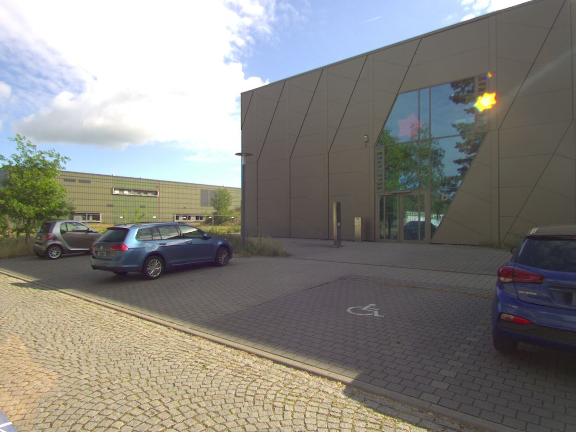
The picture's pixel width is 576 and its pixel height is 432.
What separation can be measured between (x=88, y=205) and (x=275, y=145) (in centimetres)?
5824

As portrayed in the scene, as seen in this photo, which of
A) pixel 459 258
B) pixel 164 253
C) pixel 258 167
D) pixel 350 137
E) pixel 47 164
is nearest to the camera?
pixel 164 253

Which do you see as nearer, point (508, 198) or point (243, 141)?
point (508, 198)

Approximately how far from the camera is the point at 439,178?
41463 millimetres

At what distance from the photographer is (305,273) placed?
984 cm

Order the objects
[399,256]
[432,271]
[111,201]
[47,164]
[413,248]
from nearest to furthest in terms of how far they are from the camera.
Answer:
[432,271]
[399,256]
[413,248]
[47,164]
[111,201]

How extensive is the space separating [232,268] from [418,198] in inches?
428

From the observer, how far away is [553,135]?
1497 cm

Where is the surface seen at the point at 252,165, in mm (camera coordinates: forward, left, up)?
(24339, 2421, 3324)

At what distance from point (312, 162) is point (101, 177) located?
203ft

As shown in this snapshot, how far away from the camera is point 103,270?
8884 millimetres

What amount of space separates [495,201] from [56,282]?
16.7m

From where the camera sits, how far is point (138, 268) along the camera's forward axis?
8856 millimetres

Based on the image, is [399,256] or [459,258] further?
[399,256]

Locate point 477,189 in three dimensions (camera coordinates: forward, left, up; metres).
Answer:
(16.49, -8.28, 1.12)

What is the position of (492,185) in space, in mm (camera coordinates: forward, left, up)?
(16147, -8741, 1284)

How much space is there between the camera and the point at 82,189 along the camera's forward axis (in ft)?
218

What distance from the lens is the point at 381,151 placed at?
1908 cm

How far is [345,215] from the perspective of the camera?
66.2ft

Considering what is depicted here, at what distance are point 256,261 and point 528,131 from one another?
12272 mm

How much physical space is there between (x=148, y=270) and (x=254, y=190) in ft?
51.4

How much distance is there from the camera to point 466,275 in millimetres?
9489

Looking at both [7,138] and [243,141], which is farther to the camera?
[243,141]
